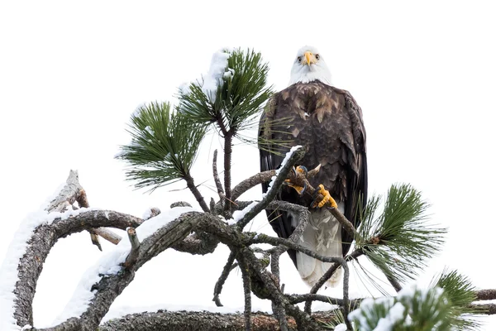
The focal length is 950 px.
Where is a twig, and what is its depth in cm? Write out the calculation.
Position in the image: (227, 169)
Edges: (221, 120), (227, 216)
Span in the image = √((227 - 221)² + (216 - 120)²) = 96 px
Real span ≈ 32.8 cm
Depth = focal length × real span / span in the image = 950 × 32.8 / 96 = 324.6 cm
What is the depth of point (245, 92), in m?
3.167
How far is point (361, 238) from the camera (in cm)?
318.9
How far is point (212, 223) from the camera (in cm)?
299.5
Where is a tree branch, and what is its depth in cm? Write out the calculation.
Position in the image: (273, 189)
Edges: (240, 228), (302, 148)
Span in the image = √((302 - 240)² + (228 - 148)²) = 101 px
Real span ≈ 33.1 cm
Depth = focal length × real span / span in the image = 950 × 33.1 / 101 = 311.3 cm
